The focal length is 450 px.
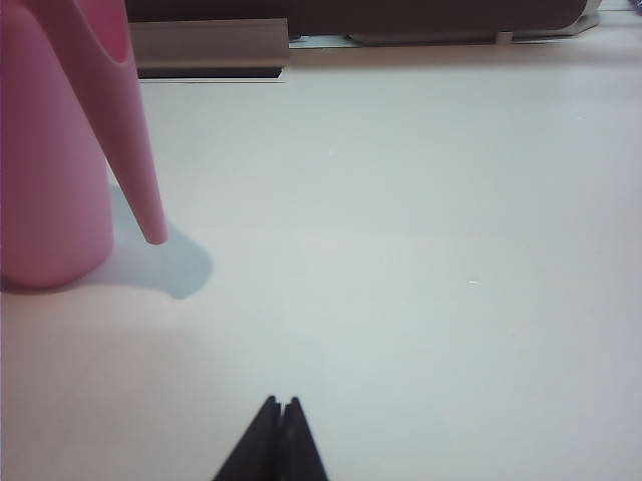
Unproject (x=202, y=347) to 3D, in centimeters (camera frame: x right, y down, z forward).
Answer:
(-7.3, 6.3, 26.7)

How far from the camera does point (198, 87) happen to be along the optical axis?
0.620 meters

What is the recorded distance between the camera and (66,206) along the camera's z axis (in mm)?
276

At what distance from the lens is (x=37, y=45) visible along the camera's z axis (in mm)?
213

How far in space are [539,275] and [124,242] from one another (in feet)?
0.986

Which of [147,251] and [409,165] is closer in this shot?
[147,251]

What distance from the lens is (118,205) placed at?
1.289 ft

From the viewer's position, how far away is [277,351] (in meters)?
0.263

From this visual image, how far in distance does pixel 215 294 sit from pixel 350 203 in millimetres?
138

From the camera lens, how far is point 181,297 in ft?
0.991

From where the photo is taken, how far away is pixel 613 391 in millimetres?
233

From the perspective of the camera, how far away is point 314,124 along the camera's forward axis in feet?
1.665

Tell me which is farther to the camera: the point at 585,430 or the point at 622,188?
the point at 622,188

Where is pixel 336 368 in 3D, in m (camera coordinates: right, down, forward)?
(0.005, 0.071, 0.251)

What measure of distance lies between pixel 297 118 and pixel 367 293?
0.291m

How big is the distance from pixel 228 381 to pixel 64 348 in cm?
10.6

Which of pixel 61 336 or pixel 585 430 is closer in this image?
pixel 585 430
